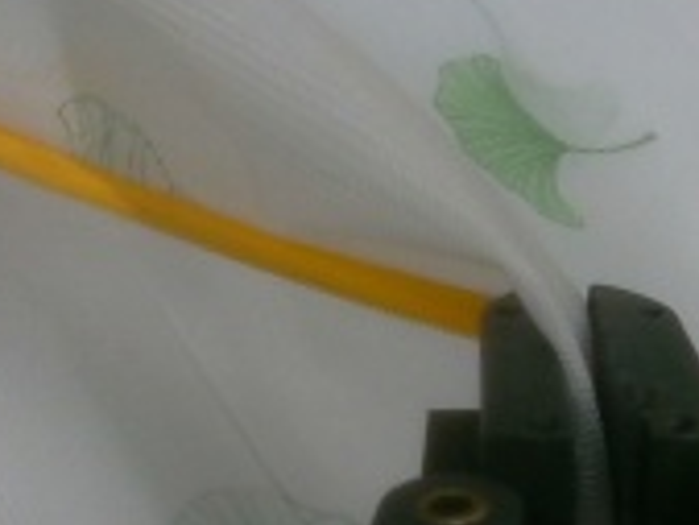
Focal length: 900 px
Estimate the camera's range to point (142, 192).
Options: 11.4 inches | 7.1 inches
7.1 inches
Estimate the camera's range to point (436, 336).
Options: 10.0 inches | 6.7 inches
6.7 inches
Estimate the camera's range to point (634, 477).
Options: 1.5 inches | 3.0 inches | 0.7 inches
3.0 inches
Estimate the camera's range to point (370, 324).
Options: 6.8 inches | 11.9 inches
6.8 inches
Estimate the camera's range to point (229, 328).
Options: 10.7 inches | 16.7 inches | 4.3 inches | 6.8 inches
6.8 inches
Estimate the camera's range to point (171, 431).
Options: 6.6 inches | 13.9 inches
6.6 inches
